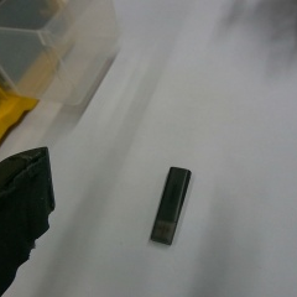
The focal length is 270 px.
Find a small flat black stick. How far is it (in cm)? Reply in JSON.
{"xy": [169, 204], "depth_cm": 20.8}
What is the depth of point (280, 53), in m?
0.297
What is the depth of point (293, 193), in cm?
20.9
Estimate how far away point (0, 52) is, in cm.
22.0
